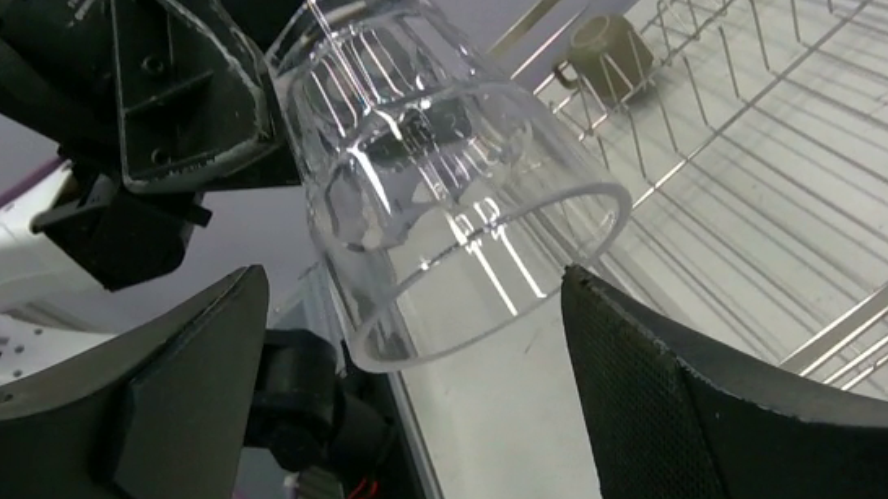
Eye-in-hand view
The off-center distance of the dish rack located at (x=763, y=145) from the gripper centerline is 257 millimeters to the right.
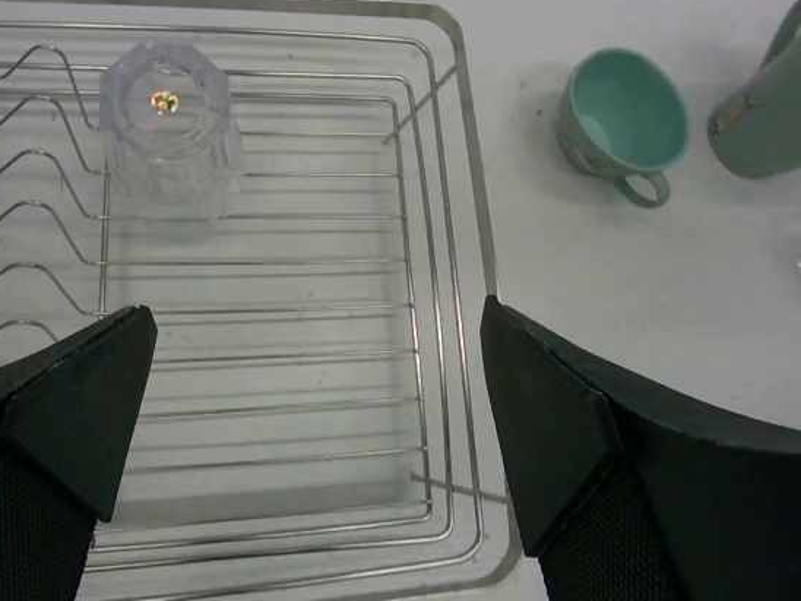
The off-center distance of the mint mug located at (x=753, y=129) from the gripper centerline is 320 millimeters to the right.
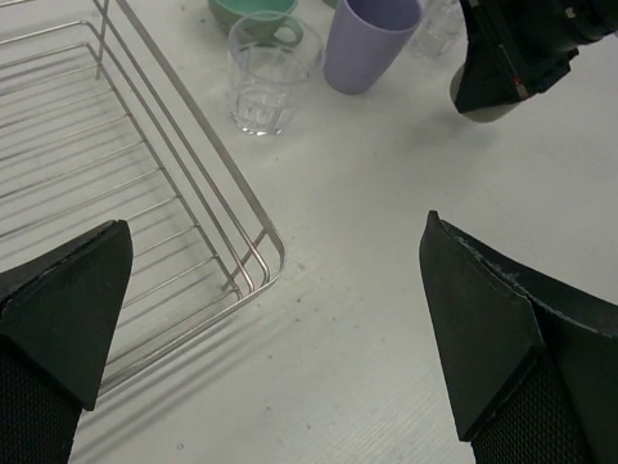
The off-center distance of the lavender cup from the gripper centerline is 81 millimeters to the right.
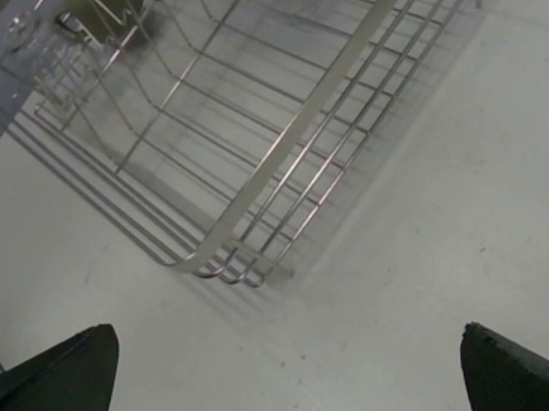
The off-center distance of the rack located at (x=210, y=126) from the gripper centerline is 68 millimeters to the left.
